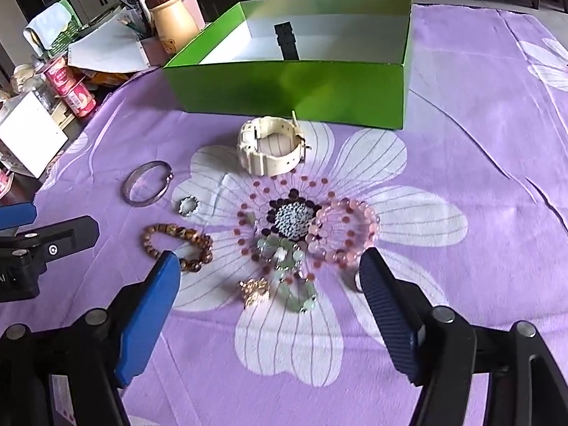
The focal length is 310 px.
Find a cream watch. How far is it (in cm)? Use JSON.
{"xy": [257, 163], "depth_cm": 26.9}
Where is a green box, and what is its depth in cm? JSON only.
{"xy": [350, 75], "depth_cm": 25.6}
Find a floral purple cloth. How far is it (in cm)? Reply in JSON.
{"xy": [512, 199], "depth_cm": 20.0}
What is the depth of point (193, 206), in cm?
28.8
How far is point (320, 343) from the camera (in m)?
0.180
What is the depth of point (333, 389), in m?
0.157
